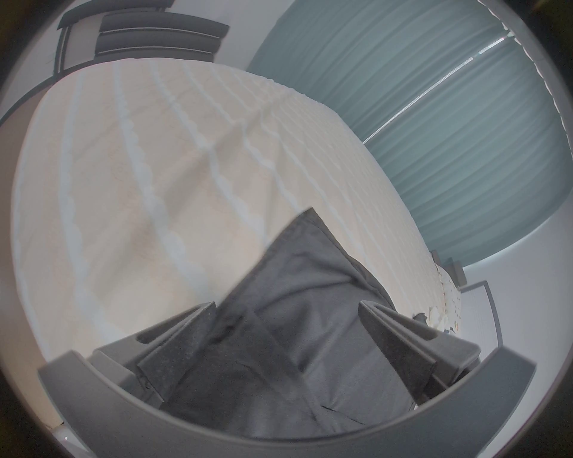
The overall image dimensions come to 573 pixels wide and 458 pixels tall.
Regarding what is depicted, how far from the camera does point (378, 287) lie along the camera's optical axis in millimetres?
225

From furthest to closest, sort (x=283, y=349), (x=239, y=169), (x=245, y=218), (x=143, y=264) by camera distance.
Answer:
(x=239, y=169), (x=245, y=218), (x=283, y=349), (x=143, y=264)

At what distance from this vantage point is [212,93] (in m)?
0.22

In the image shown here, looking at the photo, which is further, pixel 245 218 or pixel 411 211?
pixel 411 211

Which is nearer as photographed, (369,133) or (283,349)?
(283,349)

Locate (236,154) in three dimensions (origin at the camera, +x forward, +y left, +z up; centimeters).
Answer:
(18.4, 6.4, 9.8)

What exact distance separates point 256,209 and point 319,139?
353 mm

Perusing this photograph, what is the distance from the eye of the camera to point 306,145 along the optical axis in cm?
32.0

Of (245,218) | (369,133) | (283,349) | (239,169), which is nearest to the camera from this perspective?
(283,349)

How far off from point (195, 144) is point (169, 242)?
11.9 centimetres

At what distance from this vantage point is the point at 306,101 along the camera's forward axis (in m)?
0.60

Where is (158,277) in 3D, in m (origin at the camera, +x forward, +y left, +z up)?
(0.090, 0.092, -0.035)

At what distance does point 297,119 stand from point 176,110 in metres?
0.33

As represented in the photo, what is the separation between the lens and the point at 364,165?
1.999 ft

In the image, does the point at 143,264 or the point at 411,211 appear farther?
the point at 411,211

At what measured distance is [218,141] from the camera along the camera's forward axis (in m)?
0.17

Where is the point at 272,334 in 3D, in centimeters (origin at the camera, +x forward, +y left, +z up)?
(11.0, 1.1, -8.5)

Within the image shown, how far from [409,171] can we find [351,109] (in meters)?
0.76

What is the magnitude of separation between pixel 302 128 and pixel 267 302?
1.372 ft

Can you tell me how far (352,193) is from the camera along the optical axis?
0.35 meters

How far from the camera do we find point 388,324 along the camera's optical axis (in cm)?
6.1

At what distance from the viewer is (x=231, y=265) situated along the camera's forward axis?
127 mm

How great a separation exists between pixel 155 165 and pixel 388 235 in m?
0.52
